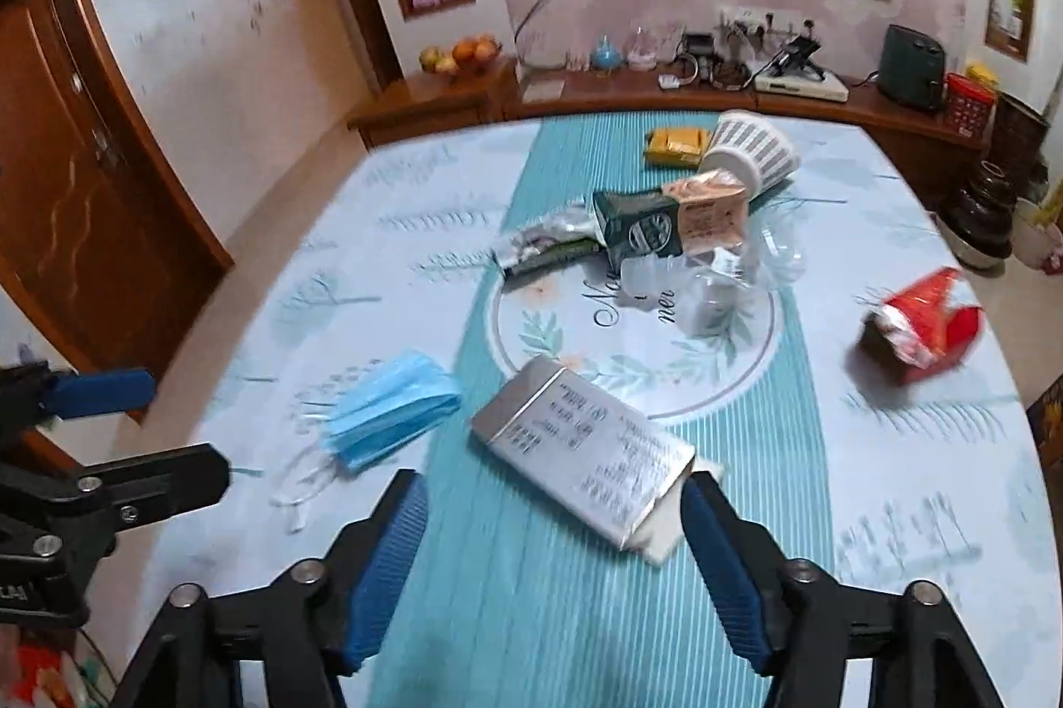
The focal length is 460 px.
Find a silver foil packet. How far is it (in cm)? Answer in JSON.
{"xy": [586, 454], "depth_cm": 22.9}
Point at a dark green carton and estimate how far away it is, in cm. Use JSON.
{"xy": [638, 226], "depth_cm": 30.3}
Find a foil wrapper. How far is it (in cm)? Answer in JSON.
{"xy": [545, 246], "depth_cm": 34.4}
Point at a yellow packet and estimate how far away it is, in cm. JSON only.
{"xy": [675, 145], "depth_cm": 39.8}
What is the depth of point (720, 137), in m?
0.35
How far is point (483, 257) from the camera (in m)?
0.37
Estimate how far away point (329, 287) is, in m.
0.39
